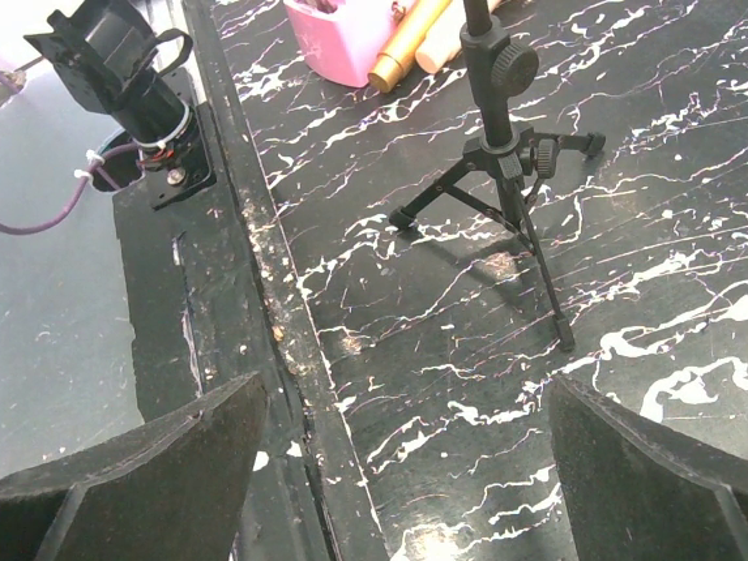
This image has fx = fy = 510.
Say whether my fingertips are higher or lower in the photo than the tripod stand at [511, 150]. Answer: Lower.
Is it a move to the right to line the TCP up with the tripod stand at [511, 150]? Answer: Yes.
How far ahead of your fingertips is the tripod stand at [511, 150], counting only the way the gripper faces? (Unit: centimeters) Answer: 16.5
